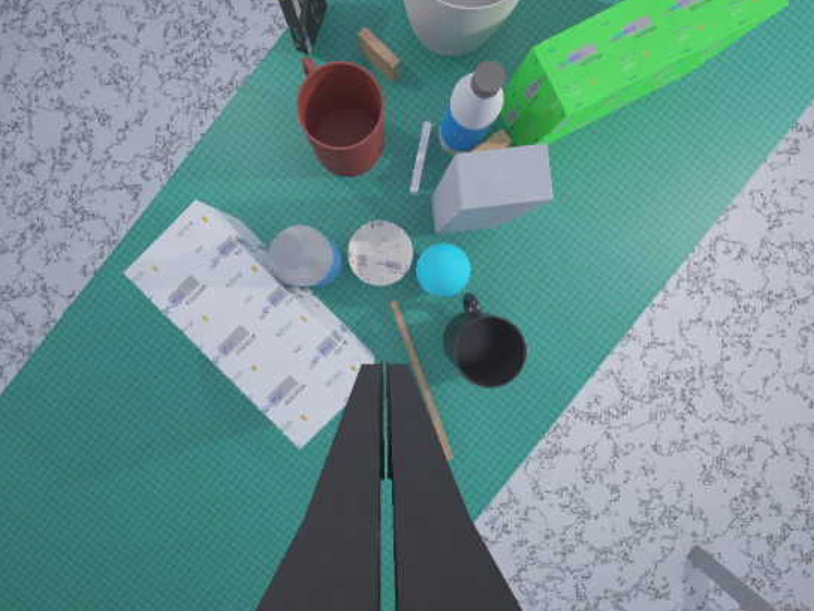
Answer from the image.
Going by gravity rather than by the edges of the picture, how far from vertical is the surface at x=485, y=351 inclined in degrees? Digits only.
90
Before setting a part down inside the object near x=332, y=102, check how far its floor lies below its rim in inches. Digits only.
3.7
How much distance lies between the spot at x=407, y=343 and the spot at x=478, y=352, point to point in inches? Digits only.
3.8
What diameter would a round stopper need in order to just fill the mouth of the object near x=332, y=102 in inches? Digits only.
3.5
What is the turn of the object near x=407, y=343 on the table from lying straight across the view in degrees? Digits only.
70
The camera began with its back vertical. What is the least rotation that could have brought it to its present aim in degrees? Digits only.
85
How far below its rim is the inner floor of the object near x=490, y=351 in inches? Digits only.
2.8
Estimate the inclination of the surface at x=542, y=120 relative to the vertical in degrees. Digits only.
0
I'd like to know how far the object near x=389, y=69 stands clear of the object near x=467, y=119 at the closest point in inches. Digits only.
3.3
